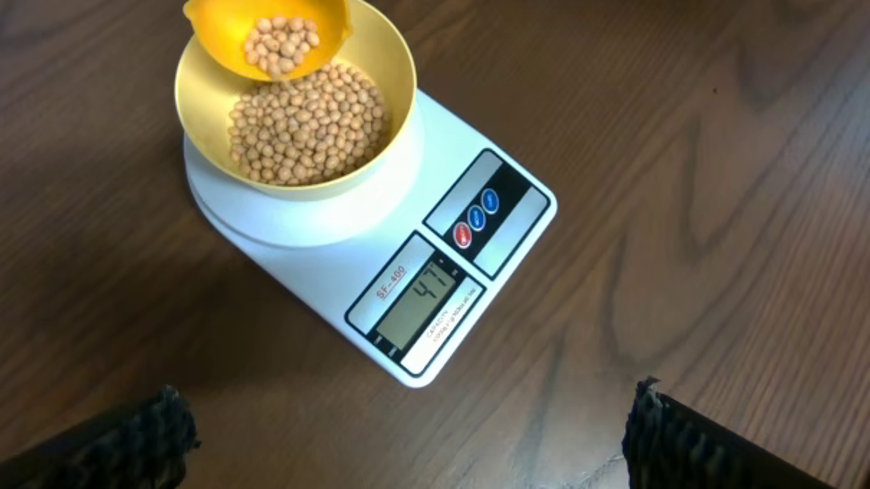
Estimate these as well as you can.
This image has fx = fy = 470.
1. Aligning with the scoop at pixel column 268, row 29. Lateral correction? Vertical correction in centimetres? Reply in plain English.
To point right at the scoop at pixel column 268, row 29, I need to shift 7.9 centimetres to the left and 7.1 centimetres up.
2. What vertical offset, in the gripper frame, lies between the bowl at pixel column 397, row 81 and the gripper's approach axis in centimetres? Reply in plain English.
The gripper's vertical error to the bowl at pixel column 397, row 81, expressed in its own frame, is 4.5 centimetres up.
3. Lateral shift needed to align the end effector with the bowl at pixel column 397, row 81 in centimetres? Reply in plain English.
With respect to the gripper tips, the lateral displacement of the bowl at pixel column 397, row 81 is 0.8 centimetres to the left.
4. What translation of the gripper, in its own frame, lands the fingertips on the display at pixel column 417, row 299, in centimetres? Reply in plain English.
In the gripper's frame, the offset from the fingertips to the display at pixel column 417, row 299 is 0.3 centimetres to the right, 7.1 centimetres down and 16.1 centimetres forward.
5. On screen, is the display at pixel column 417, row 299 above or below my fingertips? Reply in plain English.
The display at pixel column 417, row 299 appears above the fingertips in the photo.
